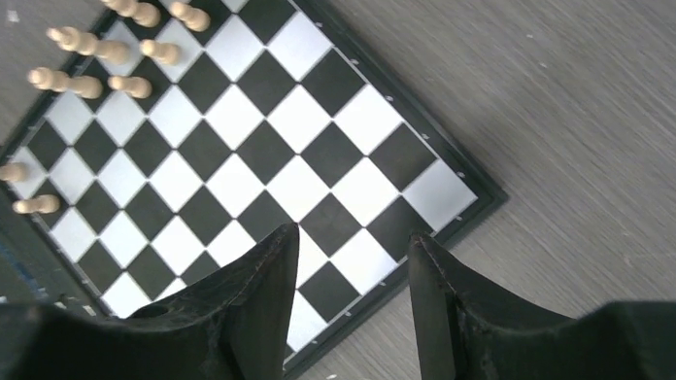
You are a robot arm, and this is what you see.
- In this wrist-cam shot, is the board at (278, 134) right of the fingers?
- No
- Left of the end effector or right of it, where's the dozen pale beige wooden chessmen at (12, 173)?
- Left
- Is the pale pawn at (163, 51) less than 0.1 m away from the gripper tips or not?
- No
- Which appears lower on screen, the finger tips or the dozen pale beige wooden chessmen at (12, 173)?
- The finger tips
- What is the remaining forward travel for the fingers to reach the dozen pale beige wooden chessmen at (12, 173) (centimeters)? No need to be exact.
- About 15 cm
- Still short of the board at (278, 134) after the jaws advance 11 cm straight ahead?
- Yes
